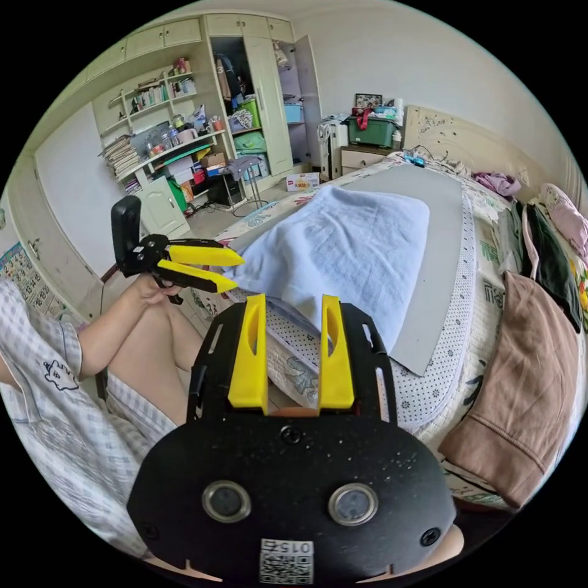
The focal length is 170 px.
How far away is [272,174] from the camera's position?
2197mm

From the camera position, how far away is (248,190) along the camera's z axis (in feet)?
6.754

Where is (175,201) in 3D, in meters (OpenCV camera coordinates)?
(-1.309, -1.030, 1.513)

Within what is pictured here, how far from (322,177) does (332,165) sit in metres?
0.203

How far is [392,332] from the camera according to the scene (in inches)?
7.77

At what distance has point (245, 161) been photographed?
1.372 metres

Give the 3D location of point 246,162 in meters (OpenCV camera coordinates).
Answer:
(-0.454, -1.266, 1.368)

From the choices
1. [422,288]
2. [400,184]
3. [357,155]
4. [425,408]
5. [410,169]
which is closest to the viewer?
[425,408]

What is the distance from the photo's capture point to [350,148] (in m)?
1.531

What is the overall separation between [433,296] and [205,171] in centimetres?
262.5

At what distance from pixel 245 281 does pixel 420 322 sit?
0.962ft

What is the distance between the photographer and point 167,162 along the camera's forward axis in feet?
4.176

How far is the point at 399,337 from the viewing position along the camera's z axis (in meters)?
0.203

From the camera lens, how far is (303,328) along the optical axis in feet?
0.828

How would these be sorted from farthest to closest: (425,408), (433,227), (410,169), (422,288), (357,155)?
(357,155) → (410,169) → (433,227) → (422,288) → (425,408)

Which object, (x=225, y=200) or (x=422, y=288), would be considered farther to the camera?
(x=225, y=200)

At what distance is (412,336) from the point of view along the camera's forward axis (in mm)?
202

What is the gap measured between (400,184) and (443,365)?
0.818 meters

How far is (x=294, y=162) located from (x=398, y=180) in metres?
2.597

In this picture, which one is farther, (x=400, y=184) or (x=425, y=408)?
(x=400, y=184)

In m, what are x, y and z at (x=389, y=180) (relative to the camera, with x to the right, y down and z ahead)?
(0.457, -0.542, 0.662)

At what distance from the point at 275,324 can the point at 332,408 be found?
215mm
